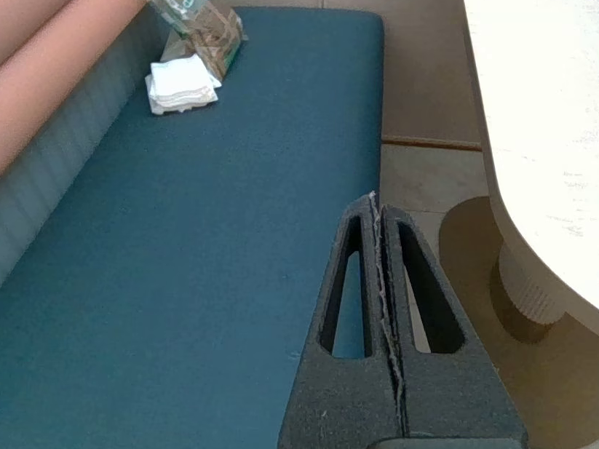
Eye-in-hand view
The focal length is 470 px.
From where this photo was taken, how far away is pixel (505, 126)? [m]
The depth is 0.42 metres.
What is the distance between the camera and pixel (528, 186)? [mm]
Approximately 361 millimetres.
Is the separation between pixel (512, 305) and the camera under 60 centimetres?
Nope.
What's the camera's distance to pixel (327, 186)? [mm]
Roughly 821 millimetres from the viewpoint.
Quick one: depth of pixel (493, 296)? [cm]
The depth is 114 centimetres.
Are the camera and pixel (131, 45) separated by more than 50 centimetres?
Yep.
